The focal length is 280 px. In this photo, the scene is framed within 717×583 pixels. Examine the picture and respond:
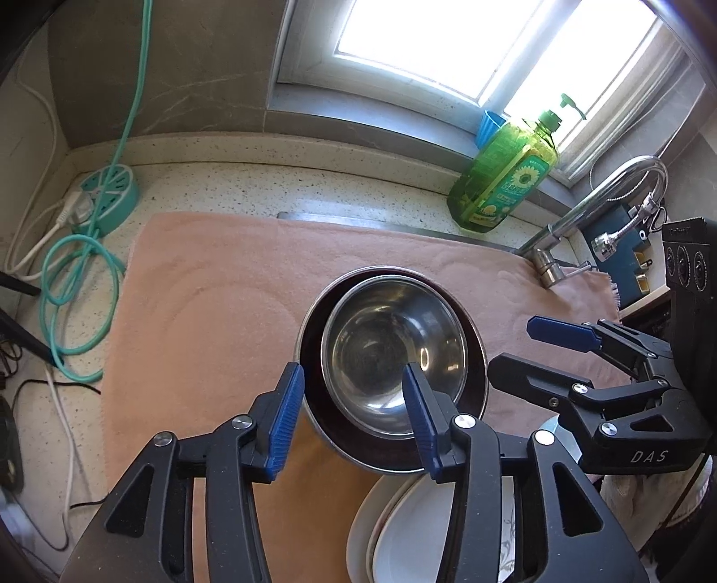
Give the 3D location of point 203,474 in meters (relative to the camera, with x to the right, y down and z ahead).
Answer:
(-0.046, 0.055, 0.063)

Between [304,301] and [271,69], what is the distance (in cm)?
28.3

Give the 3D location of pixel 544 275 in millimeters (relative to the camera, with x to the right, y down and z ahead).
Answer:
(309, -35, 369)

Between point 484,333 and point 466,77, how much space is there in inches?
18.53

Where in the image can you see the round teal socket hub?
[108, 199]

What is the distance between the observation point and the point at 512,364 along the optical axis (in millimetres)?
111

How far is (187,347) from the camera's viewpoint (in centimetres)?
19.6

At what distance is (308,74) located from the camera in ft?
1.08

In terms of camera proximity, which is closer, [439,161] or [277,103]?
[277,103]

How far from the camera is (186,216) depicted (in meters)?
0.24

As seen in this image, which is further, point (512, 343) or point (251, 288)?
point (512, 343)

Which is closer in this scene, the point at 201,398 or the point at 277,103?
the point at 201,398

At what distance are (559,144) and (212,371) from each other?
0.91m

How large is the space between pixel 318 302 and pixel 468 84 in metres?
0.52

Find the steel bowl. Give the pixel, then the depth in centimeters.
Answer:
(393, 350), 20.5 centimeters

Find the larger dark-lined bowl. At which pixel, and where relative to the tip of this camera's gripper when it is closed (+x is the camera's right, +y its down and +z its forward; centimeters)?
[313,359], offset (-2.3, 0.2, 2.8)

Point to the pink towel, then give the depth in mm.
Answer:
[200,315], 211 mm

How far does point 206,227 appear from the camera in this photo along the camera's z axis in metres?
0.25

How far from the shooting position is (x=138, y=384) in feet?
0.55

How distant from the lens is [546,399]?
0.303 ft

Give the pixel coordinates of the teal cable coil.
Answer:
(78, 287)

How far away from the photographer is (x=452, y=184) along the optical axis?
432 millimetres
